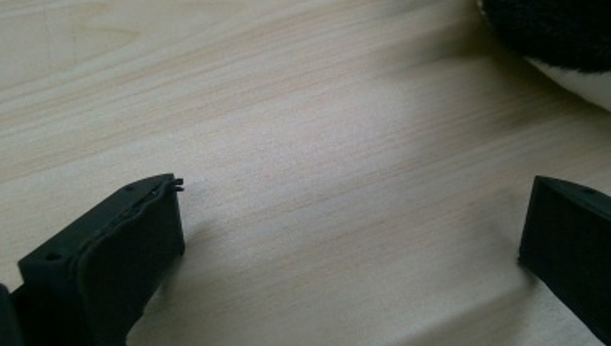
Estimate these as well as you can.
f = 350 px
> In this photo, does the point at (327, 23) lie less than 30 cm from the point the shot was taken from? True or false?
True.
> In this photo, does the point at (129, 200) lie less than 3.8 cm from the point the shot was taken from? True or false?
False.
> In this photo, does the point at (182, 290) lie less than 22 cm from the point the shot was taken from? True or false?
True.
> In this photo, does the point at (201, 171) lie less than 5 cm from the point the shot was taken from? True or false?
False.
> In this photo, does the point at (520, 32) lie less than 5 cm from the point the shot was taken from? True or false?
False.
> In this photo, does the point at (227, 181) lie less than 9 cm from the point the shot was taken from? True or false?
False.
